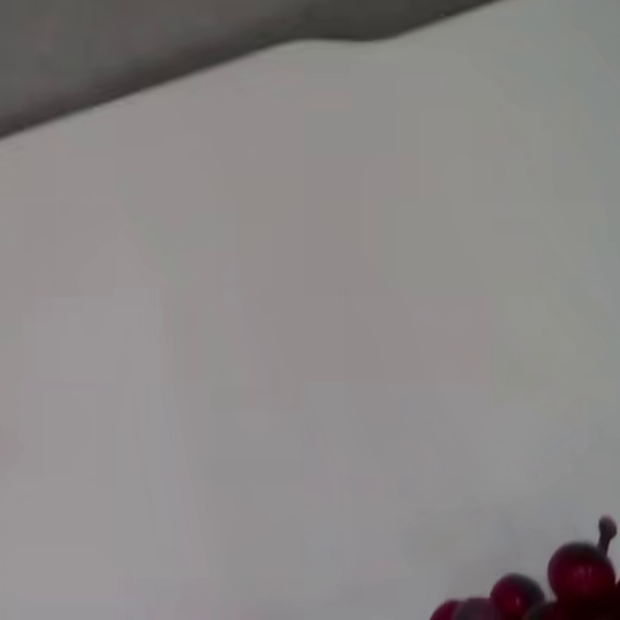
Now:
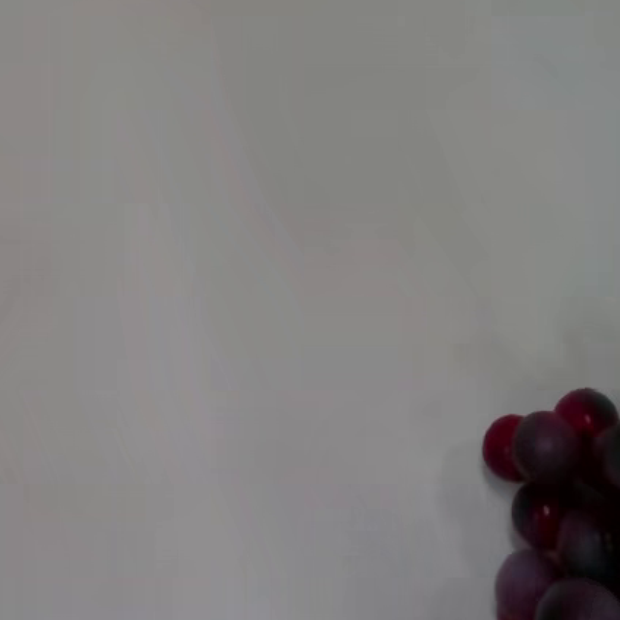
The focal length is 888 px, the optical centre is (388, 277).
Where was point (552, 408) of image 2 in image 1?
[487, 593]
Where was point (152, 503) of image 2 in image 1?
out of view
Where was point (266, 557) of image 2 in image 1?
out of view
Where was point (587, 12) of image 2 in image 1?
[510, 232]
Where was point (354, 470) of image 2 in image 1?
out of view
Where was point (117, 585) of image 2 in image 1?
out of view
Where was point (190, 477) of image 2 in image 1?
out of view
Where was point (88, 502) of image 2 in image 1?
out of view
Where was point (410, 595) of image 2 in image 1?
out of view
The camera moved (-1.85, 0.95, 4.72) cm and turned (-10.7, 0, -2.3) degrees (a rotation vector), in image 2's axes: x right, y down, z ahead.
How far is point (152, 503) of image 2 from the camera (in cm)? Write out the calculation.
Match in image 1: out of view, so can't triangulate
Depth: about 27.3 cm
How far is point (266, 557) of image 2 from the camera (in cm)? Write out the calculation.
Match in image 1: out of view, so can't triangulate
Depth: about 26.3 cm
